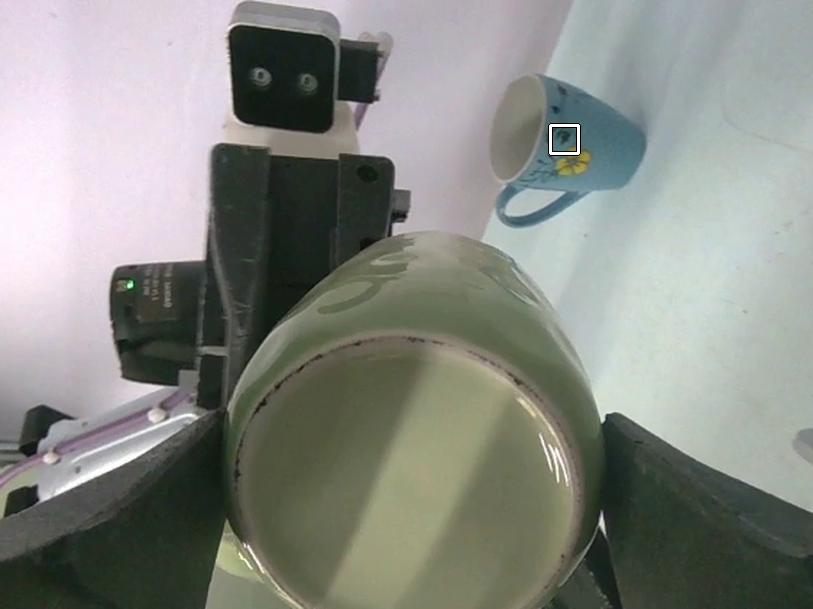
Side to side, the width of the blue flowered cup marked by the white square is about 119 mm.
